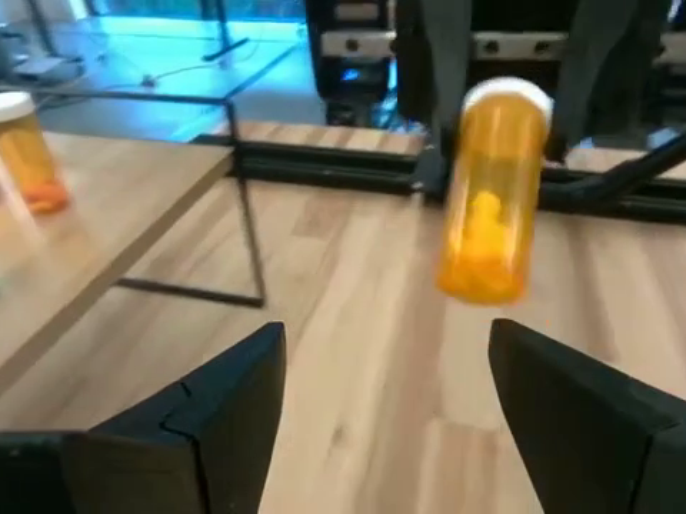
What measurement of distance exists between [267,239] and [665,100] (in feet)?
1.223

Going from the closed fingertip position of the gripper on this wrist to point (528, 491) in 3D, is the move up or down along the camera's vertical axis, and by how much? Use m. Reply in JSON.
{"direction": "down", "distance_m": 0.120}

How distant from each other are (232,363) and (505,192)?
0.082 metres

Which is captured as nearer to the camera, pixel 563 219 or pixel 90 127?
pixel 563 219

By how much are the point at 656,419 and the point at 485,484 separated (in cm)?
24.9

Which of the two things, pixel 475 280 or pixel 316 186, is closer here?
pixel 475 280

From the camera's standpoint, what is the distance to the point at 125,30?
413.2 centimetres

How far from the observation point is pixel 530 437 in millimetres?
87

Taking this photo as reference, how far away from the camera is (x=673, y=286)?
16.20 inches

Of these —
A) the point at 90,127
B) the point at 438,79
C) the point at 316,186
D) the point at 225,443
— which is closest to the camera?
the point at 225,443

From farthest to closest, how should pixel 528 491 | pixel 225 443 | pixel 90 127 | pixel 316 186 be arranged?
pixel 90 127 > pixel 316 186 > pixel 528 491 > pixel 225 443

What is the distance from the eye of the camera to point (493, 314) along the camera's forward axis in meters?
0.391

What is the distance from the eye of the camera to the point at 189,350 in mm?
371

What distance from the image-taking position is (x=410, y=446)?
0.298 m

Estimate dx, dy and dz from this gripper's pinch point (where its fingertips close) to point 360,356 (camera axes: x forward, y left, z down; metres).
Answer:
(0.250, -0.003, 0.057)

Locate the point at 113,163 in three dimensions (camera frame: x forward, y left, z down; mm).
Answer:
(311, 155, -63)

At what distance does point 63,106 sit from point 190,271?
3.438 m

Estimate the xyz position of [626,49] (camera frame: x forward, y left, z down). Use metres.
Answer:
(0.165, -0.102, -0.075)

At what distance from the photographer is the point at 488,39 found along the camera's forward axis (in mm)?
189

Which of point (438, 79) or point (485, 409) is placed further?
point (485, 409)

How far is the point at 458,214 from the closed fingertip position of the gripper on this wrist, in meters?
0.041

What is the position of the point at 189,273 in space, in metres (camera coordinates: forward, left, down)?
(0.449, 0.149, 0.016)

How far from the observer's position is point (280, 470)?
0.288m

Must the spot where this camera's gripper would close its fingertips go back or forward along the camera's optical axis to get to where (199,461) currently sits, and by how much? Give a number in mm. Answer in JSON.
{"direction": "back", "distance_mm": 50}

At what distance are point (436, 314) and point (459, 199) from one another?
279mm

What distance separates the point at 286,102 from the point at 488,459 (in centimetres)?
301.1

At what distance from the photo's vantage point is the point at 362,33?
0.662 feet
